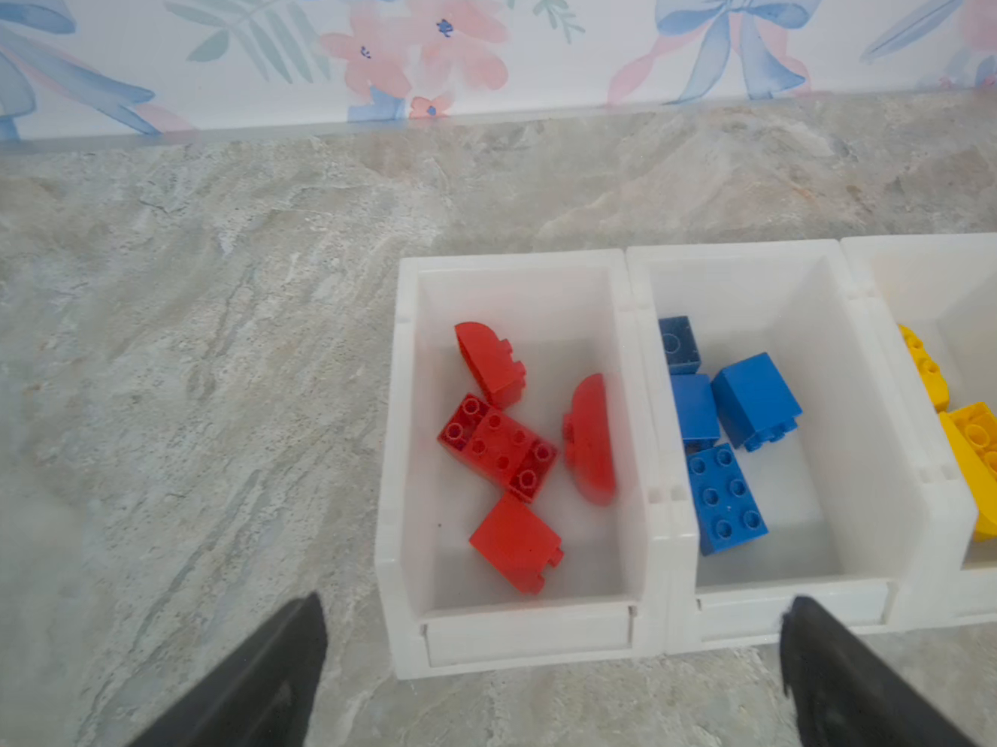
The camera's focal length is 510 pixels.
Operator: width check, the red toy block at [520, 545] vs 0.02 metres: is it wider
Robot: yes
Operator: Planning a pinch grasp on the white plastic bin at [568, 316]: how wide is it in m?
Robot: 0.118 metres
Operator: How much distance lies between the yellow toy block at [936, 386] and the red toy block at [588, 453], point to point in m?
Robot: 0.218 metres
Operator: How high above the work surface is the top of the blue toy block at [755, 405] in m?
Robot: 0.036 metres
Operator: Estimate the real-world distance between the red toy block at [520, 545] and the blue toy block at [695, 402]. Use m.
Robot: 0.125 metres
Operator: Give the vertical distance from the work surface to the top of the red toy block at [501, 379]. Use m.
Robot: 0.033 metres
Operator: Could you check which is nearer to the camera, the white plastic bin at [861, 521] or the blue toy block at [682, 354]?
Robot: the white plastic bin
